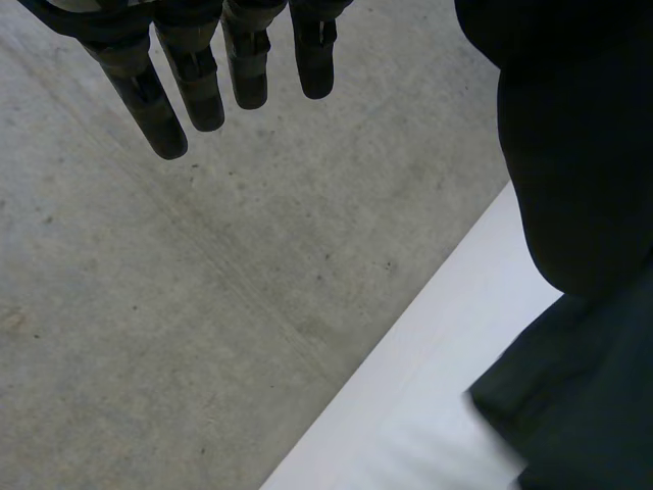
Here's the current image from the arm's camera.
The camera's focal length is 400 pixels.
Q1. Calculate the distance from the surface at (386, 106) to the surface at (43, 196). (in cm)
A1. roughly 60.3 cm

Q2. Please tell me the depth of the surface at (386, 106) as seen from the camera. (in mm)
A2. roughly 790 mm

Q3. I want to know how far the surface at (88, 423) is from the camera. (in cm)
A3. roughly 53.4 cm

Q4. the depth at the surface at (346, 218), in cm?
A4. roughly 71.6 cm

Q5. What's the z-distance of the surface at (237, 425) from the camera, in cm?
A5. roughly 59.5 cm

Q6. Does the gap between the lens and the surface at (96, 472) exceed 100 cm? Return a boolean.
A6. false

